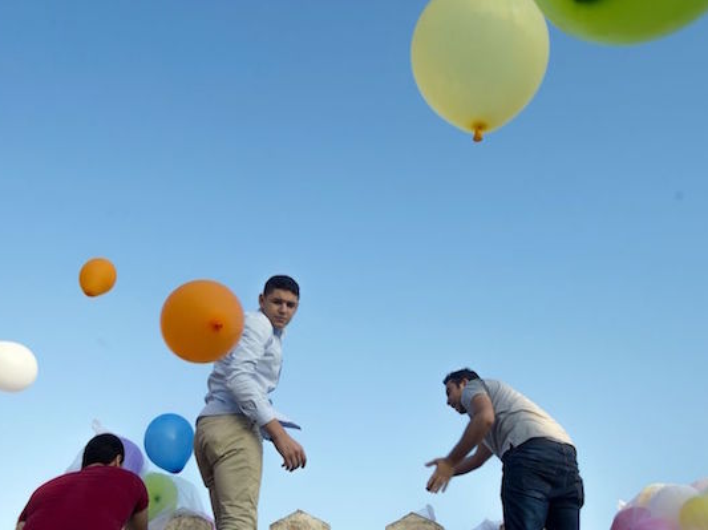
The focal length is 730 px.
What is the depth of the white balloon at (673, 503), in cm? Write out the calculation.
Edges: (684, 484), (658, 518)
True size ~ 21.8 cm
Size in pixels = sqrt((684 - 658)**2 + (518 - 484)**2) = 43 px
Distance from the camera = focal length * true size / size in pixels = 730 * 21.8 / 43 = 370.1 cm
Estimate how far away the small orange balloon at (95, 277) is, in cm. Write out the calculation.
Edges: (97, 257), (97, 297)
True size ~ 27.4 cm
Size in pixels = 297 - 257 = 40 px
Distance from the camera = focal length * true size / size in pixels = 730 * 27.4 / 40 = 500.1 cm
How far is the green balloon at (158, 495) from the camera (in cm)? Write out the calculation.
Edges: (153, 471), (153, 519)
True size ~ 29.8 cm
Size in pixels = 519 - 471 = 48 px
Distance from the camera = focal length * true size / size in pixels = 730 * 29.8 / 48 = 453.2 cm
